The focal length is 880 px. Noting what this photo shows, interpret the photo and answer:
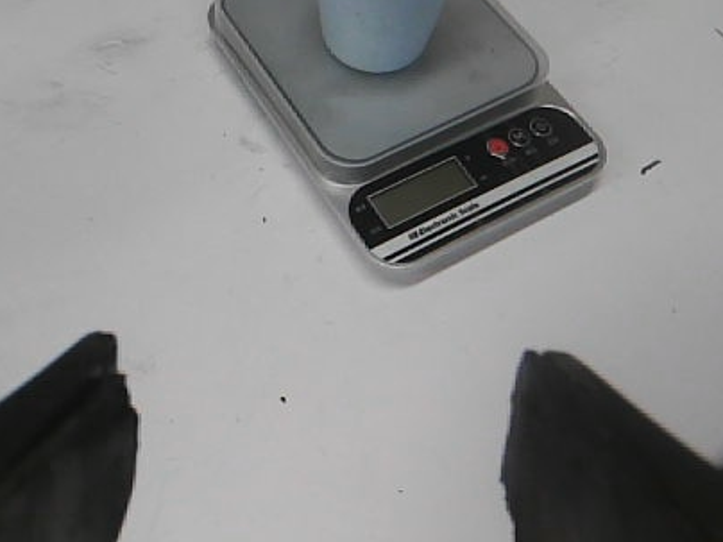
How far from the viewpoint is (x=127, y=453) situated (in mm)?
115

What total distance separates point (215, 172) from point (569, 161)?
0.186 metres

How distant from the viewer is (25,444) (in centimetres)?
8.7

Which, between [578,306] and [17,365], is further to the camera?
[578,306]

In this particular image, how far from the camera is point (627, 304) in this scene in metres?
0.442

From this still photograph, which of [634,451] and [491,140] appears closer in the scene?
[634,451]

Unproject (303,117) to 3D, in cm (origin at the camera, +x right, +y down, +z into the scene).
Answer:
(-2.9, -7.8, 43.7)

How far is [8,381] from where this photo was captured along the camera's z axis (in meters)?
0.399

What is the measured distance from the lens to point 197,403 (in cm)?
39.9

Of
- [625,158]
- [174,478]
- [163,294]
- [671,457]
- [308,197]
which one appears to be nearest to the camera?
[671,457]

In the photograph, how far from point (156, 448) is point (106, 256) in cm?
10.1

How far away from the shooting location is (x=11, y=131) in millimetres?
464

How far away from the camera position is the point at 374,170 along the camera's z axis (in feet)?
1.432

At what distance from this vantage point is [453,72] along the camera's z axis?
45.9 cm

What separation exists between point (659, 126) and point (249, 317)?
258mm

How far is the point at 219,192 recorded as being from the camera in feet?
1.491

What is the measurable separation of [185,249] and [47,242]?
6.8 cm

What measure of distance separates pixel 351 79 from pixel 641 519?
38.4cm

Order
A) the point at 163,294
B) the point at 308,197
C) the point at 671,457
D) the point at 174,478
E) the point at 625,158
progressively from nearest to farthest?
the point at 671,457
the point at 174,478
the point at 163,294
the point at 308,197
the point at 625,158

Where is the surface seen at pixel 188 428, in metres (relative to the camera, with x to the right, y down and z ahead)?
(-0.076, 0.069, 0.393)

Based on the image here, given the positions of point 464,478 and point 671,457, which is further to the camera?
point 464,478

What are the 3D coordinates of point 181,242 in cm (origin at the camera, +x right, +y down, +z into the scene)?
(-9.0, -1.4, 43.8)

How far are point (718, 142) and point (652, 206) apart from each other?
2.55 inches
